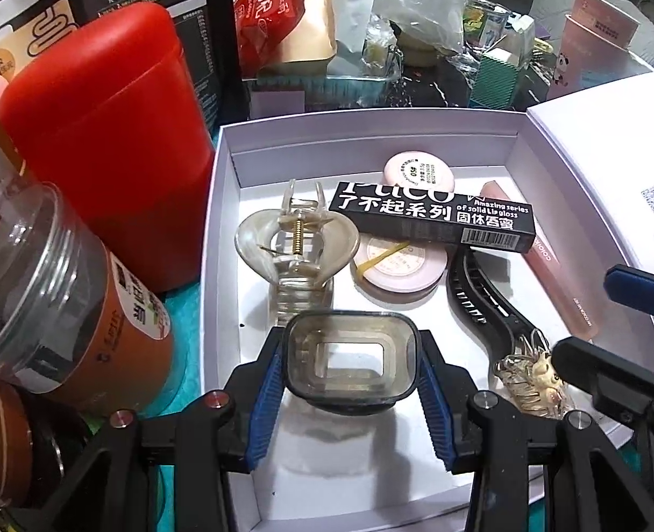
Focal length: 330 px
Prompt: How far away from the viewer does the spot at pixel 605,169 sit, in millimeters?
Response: 150 millimeters

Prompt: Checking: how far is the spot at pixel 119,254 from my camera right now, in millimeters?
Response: 146 millimeters

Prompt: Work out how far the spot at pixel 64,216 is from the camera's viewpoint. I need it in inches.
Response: 3.7 inches

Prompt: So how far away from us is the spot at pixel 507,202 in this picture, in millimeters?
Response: 167 millimeters

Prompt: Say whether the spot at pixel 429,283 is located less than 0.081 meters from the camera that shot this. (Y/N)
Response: N

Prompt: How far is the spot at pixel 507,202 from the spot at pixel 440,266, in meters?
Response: 0.056 meters

